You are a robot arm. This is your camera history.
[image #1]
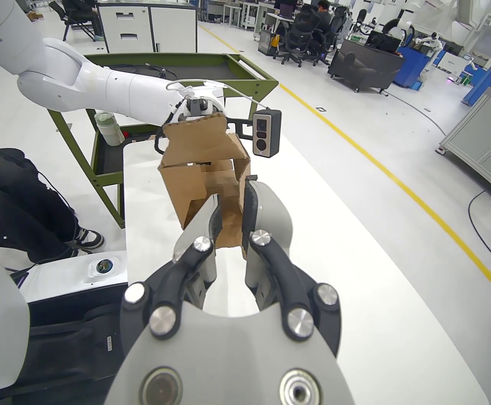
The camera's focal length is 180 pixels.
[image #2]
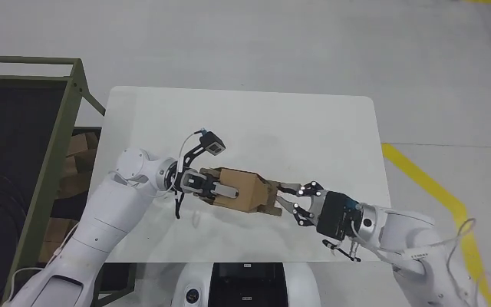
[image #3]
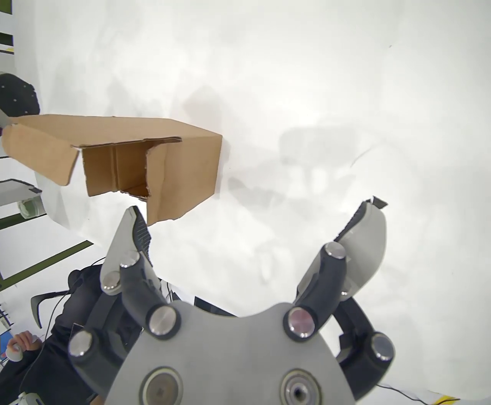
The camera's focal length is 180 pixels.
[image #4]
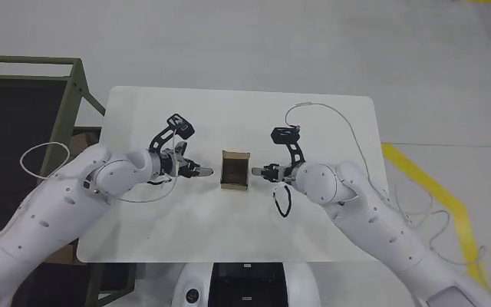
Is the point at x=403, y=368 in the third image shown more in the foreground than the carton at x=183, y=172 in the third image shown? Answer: No
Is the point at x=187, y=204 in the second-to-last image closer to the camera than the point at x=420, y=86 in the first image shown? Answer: Yes
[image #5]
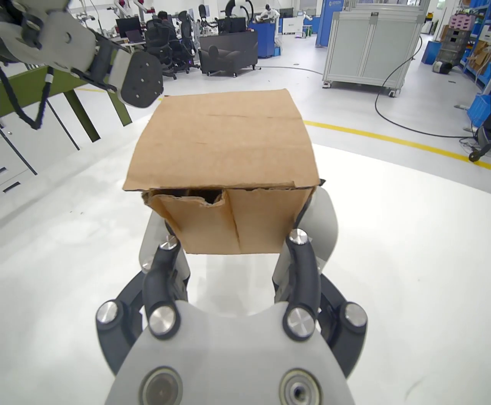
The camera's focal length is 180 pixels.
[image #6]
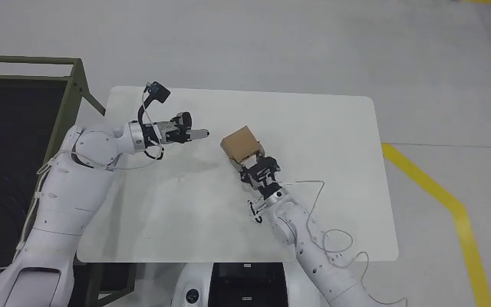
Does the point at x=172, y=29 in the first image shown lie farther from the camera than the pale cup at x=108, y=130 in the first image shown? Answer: Yes
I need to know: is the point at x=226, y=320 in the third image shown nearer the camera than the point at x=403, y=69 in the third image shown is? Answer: Yes
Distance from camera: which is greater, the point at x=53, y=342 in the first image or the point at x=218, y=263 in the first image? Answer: point at x=53, y=342 in the first image
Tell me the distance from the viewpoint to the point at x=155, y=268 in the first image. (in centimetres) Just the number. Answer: 39.2
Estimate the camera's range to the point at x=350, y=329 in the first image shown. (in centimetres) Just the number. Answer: 34.3
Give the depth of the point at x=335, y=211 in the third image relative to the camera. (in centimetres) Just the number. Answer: 20.0
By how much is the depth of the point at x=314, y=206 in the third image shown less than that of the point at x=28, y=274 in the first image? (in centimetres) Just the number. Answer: 33.8
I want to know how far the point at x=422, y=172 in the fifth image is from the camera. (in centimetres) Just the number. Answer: 26.8
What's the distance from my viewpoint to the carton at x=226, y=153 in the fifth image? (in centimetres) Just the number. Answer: 8.0
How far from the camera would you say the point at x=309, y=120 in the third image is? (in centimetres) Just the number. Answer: 18.1
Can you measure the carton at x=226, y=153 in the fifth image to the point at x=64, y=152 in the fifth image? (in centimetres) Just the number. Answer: 211.7
